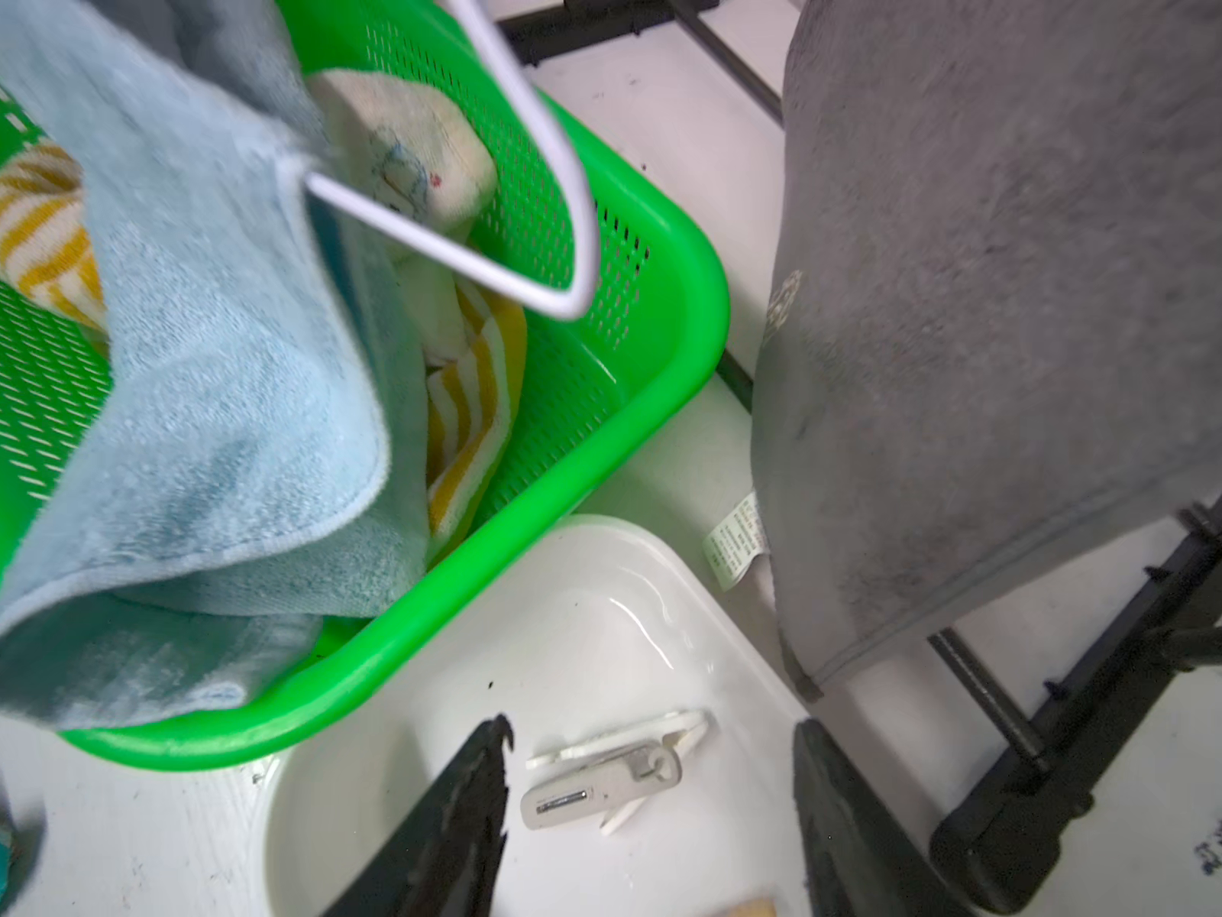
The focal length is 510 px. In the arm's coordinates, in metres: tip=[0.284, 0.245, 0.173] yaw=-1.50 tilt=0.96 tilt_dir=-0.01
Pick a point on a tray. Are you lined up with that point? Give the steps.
Tray: pixel (554, 617)
Going straight down, the gripper lands at: (609, 748)
Gap right in the image ≈ -0.028 m
Gap up in the image ≈ 0.051 m
Image right, in the arm's axes = (cos(yaw), sin(yaw)) = (cos(-1.50), sin(-1.50)) = (0.071, -0.997)
Image up, in the arm's axes = (-sin(yaw), cos(yaw)) = (0.997, 0.071)
Move = gap right × image right + gap up × image up = -0.028 × (0.071, -0.997) + 0.051 × (0.997, 0.071) = (0.049, 0.032) m
Target = tip + move = (0.284, 0.245) + (0.049, 0.032) = (0.333, 0.277) m
Length of the move = √(0.049² + 0.032²) = 0.059 m
Lined up (within 0.02 m)? 0.059 ≥ 0.02, so no
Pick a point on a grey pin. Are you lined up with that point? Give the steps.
Grey pin: pixel (601, 785)
Going straight down, the gripper lands at: (609, 748)
Gap right in the image ≈ -0.004 m
Gap up in the image ≈ -0.012 m
Image right, in the arm's axes = (cos(yaw), sin(yaw)) = (cos(-1.50), sin(-1.50)) = (0.071, -0.997)
Image up, in the arm's axes = (-sin(yaw), cos(yaw)) = (0.997, 0.071)
Move = gap right × image right + gap up × image up = -0.004 × (0.071, -0.997) + (-0.012) × (0.997, 0.071) = (-0.012, 0.003) m
Target = tip + move = (0.284, 0.245) + (-0.012, 0.003) = (0.272, 0.248) m
Length of the move = √((-0.012)² + 0.003²) = 0.012 m
Lined up (within 0.02 m)? 0.012 < 0.02, so yes
